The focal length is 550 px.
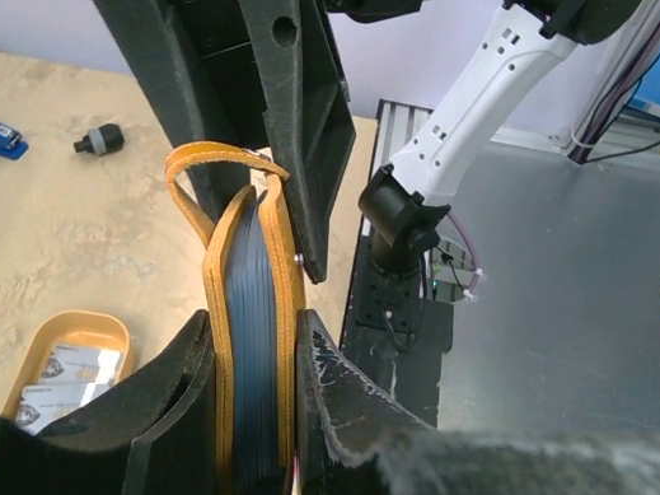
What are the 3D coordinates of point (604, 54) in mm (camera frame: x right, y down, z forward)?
(361, -255, 735)

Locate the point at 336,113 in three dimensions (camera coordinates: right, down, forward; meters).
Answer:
(0.002, -0.054, 0.220)

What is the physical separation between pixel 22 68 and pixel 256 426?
0.942 meters

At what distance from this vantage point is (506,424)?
0.592m

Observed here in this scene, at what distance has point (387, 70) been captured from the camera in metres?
0.819

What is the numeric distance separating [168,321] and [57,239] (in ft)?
0.618

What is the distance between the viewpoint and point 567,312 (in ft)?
2.235

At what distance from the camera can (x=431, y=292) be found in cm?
67.3

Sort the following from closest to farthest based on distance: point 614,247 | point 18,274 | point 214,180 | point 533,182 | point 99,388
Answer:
point 214,180
point 99,388
point 18,274
point 614,247
point 533,182

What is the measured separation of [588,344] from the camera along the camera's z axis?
659 millimetres

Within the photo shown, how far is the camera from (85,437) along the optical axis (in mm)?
64

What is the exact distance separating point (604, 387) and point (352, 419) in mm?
643

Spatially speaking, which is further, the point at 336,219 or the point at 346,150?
the point at 336,219

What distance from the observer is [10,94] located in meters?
0.805

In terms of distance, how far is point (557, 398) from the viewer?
24.23 inches

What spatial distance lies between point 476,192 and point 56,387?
0.581 metres

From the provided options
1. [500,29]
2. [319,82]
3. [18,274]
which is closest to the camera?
[319,82]

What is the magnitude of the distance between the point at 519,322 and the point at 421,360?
0.135m

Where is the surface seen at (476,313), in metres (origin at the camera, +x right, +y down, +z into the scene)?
(0.172, 0.078, 0.667)

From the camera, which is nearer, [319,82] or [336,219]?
[319,82]

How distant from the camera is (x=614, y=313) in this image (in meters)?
0.687

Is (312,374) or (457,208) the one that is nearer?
(312,374)

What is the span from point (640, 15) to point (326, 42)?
2.082ft
